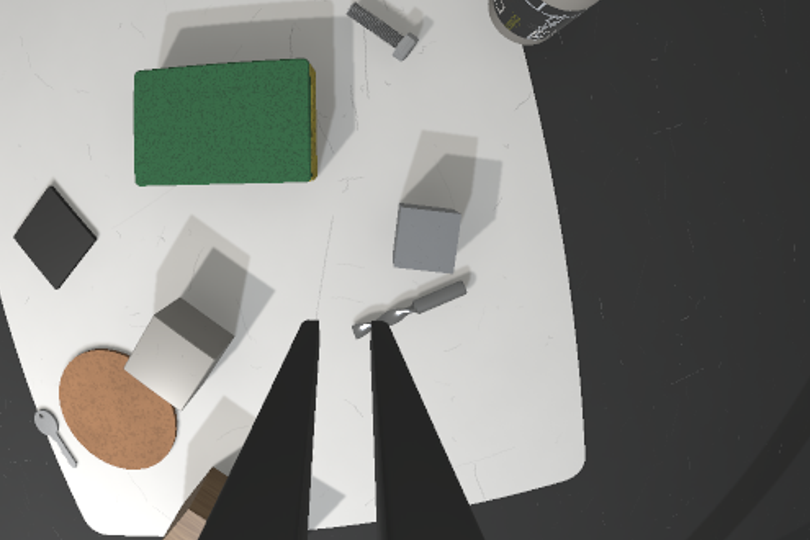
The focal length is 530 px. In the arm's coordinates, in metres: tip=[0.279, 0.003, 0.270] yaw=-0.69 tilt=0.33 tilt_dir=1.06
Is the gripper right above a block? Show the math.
Block: pixel (426, 238)
Spot straight below the gripper: (369, 217)
Error right in the image ≈ 0.032 m
Error up in the image ≈ -0.007 m
Image right, in the arm's axes = (cos(yaw), sin(yaw)) = (cos(-0.69), sin(-0.69)) = (0.771, -0.637)
Image up, in the arm's axes = (-sin(yaw), cos(yaw)) = (0.637, 0.771)
Move = error right · image right + error up · image up = 0.032 · (0.771, -0.637) + (-0.007) · (0.637, 0.771) = (0.020, -0.026) m
Target = tip + move = (0.279, 0.003) + (0.020, -0.026) = (0.299, -0.023) m
Length of the move = √(0.020² + (-0.026)²) = 0.033 m
Lined up (within 0.02 m)? 0.033 ≥ 0.02, so no
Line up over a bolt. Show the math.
Bolt: pixel (383, 31)
Spot straight below the gripper: (369, 217)
Error right in the image ≈ 0.008 m
Error up in the image ≈ 0.109 m
Image right, in the arm's axes = (cos(yaw), sin(yaw)) = (cos(-0.69), sin(-0.69)) = (0.771, -0.637)
Image up, in the arm's axes = (-sin(yaw), cos(yaw)) = (0.637, 0.771)
Move = error right · image right + error up · image up = 0.008 · (0.771, -0.637) + 0.109 · (0.637, 0.771) = (0.076, 0.079) m
Target = tip + move = (0.279, 0.003) + (0.076, 0.079) = (0.355, 0.082) m
Length of the move = √(0.076² + 0.079²) = 0.110 m
Lined up already (within 0.02 m)? 0.110 ≥ 0.02, so no
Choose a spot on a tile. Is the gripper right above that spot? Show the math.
Tile: pixel (54, 238)
Spot straight below the gripper: (369, 217)
Error right in the image ≈ -0.214 m
Error up in the image ≈ -0.019 m
Image right, in the arm's axes = (cos(yaw), sin(yaw)) = (cos(-0.69), sin(-0.69)) = (0.771, -0.637)
Image up, in the arm's axes = (-sin(yaw), cos(yaw)) = (0.637, 0.771)
Move = error right · image right + error up · image up = -0.214 · (0.771, -0.637) + (-0.019) · (0.637, 0.771) = (-0.177, 0.122) m
Target = tip + move = (0.279, 0.003) + (-0.177, 0.122) = (0.102, 0.125) m
Length of the move = √((-0.177)² + 0.122²) = 0.215 m
Lined up (within 0.02 m)? 0.215 ≥ 0.02, so no
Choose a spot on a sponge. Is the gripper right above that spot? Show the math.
Sponge: pixel (226, 123)
Spot straight below the gripper: (369, 217)
Error right in the image ≈ -0.078 m
Error up in the image ≈ 0.054 m
Image right, in the arm's axes = (cos(yaw), sin(yaw)) = (cos(-0.69), sin(-0.69)) = (0.771, -0.637)
Image up, in the arm's axes = (-sin(yaw), cos(yaw)) = (0.637, 0.771)
Move = error right · image right + error up · image up = -0.078 · (0.771, -0.637) + 0.054 · (0.637, 0.771) = (-0.026, 0.091) m
Target = tip + move = (0.279, 0.003) + (-0.026, 0.091) = (0.253, 0.094) m
Length of the move = √((-0.026)² + 0.091²) = 0.095 m
Lined up (within 0.02 m)? 0.095 ≥ 0.02, so no
